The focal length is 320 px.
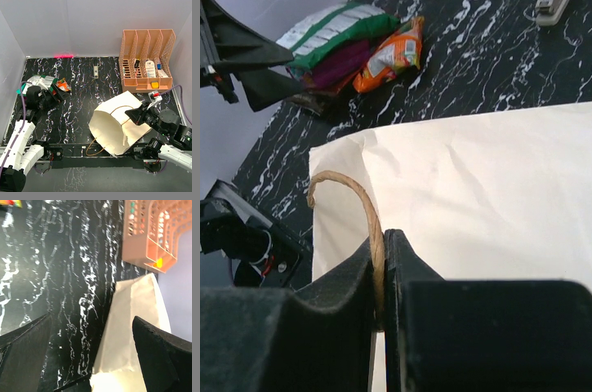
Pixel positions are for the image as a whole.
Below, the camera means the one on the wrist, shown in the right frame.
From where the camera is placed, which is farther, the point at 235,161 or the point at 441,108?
the point at 235,161

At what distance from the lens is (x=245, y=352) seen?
3.0 cm

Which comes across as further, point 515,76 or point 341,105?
point 341,105

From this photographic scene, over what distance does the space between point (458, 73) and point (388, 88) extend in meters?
0.142

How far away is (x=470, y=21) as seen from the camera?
22.61 inches

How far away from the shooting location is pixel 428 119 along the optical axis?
20.87 inches

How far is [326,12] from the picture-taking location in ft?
2.129

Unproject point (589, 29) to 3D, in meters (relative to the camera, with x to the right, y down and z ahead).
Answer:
(0.271, -0.233, 0.443)

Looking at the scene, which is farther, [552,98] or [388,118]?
[388,118]

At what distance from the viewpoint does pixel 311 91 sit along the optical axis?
662 millimetres

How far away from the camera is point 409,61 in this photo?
56.1 cm

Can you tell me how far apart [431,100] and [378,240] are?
46.2 centimetres

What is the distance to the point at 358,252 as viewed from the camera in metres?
0.111

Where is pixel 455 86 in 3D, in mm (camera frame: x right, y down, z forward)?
(99, -180, 529)

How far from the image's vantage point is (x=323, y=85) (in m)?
0.622

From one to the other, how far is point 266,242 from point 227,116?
1.204 feet

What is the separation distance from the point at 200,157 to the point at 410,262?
0.811m
